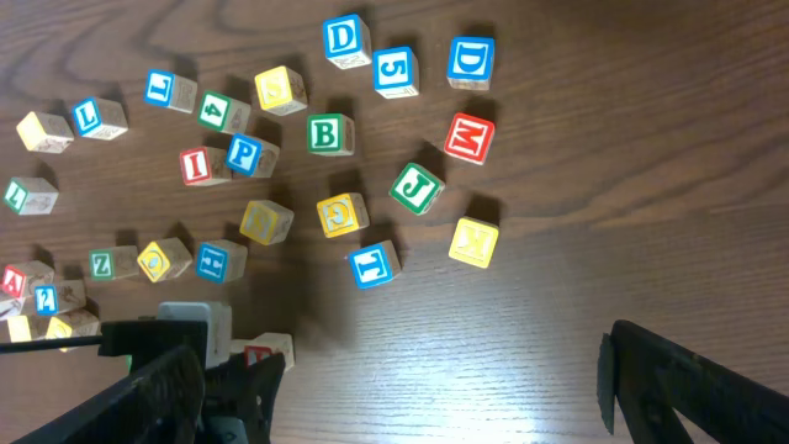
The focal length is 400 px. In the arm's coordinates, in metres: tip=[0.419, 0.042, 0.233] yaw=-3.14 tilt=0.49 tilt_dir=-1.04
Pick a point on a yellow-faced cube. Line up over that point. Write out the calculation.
Yellow-faced cube: at (340, 210)
Spot straight below the gripper: (466, 265)
Error right in the picture ≈ -0.100 m
Error up in the picture ≈ 0.041 m
Picture right, in the arm's axes = (cos(yaw), sin(yaw)) = (cos(-3.14), sin(-3.14)) = (-1.000, -0.002)
Picture up, in the arm's axes = (-sin(yaw), cos(yaw)) = (0.002, -1.000)
Move = error right * picture right + error up * picture up = -0.100 * (-1.000, -0.002) + 0.041 * (0.002, -1.000) = (0.100, -0.041) m
Target = tip + move = (0.419, 0.042) + (0.100, -0.041) = (0.519, 0.001) m
Length of the move = sqrt(0.100^2 + (-0.041)^2) = 0.108 m
Lined up before moving (within 0.02 m)? 0.108 >= 0.02, so no
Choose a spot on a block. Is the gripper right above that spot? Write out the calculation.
Block: at (475, 238)
Spot straight below the gripper: (466, 265)
Error right in the picture ≈ 0.006 m
Error up in the picture ≈ 0.020 m
Picture right, in the arm's axes = (cos(yaw), sin(yaw)) = (cos(-3.14), sin(-3.14)) = (-1.000, -0.002)
Picture up, in the arm's axes = (-sin(yaw), cos(yaw)) = (0.002, -1.000)
Move = error right * picture right + error up * picture up = 0.006 * (-1.000, -0.002) + 0.020 * (0.002, -1.000) = (-0.006, -0.020) m
Target = tip + move = (0.419, 0.042) + (-0.006, -0.020) = (0.413, 0.022) m
Length of the move = sqrt((-0.006)^2 + (-0.020)^2) = 0.021 m
Lined up (within 0.02 m)? 0.021 >= 0.02, so no
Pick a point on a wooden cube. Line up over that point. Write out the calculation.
Wooden cube: at (266, 221)
Spot straight below the gripper: (466, 265)
Error right in the picture ≈ -0.168 m
Error up in the picture ≈ 0.031 m
Picture right, in the arm's axes = (cos(yaw), sin(yaw)) = (cos(-3.14), sin(-3.14)) = (-1.000, -0.002)
Picture up, in the arm's axes = (-sin(yaw), cos(yaw)) = (0.002, -1.000)
Move = error right * picture right + error up * picture up = -0.168 * (-1.000, -0.002) + 0.031 * (0.002, -1.000) = (0.168, -0.031) m
Target = tip + move = (0.419, 0.042) + (0.168, -0.031) = (0.587, 0.011) m
Length of the move = sqrt(0.168^2 + (-0.031)^2) = 0.171 m
Lined up before moving (within 0.02 m)? 0.171 >= 0.02, so no
